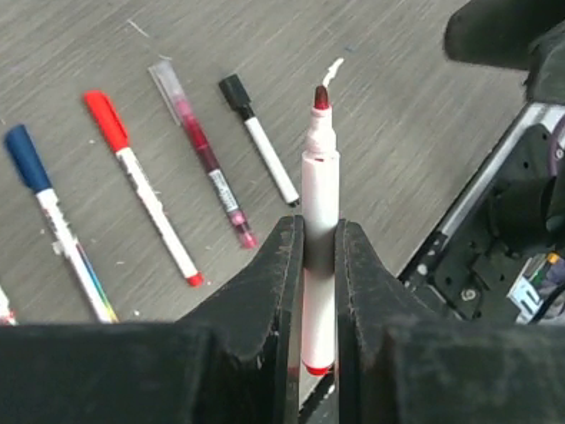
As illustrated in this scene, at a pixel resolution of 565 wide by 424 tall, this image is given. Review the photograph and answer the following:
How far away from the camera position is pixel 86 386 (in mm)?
35

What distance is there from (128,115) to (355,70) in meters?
0.18

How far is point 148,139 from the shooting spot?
379mm

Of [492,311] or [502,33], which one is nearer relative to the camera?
[502,33]

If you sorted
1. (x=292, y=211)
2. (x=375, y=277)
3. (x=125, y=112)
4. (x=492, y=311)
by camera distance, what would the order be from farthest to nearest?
(x=492, y=311) > (x=292, y=211) > (x=125, y=112) > (x=375, y=277)

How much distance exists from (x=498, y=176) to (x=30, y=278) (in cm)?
37.4

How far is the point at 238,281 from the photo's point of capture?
102mm

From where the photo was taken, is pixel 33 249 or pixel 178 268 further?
pixel 178 268

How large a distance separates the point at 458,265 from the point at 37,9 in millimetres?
362

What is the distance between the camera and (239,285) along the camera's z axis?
0.10 m

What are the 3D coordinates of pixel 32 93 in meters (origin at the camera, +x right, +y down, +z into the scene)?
(-0.155, -0.074, 0.354)

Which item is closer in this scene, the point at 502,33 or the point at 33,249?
the point at 502,33

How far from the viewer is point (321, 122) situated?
0.13 metres

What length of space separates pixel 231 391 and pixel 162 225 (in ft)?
1.07

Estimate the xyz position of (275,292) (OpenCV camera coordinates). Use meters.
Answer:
(-0.001, 0.014, 0.097)

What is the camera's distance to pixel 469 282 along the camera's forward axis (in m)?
0.46

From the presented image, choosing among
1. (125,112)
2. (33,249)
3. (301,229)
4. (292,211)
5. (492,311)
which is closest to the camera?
(301,229)

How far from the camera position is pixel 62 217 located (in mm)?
347

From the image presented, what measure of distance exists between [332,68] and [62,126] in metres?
0.20

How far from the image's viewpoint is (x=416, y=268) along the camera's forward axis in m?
0.45

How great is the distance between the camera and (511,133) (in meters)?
0.51

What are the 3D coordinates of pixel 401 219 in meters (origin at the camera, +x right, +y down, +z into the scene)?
(0.096, 0.006, 0.452)

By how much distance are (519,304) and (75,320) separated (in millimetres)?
361
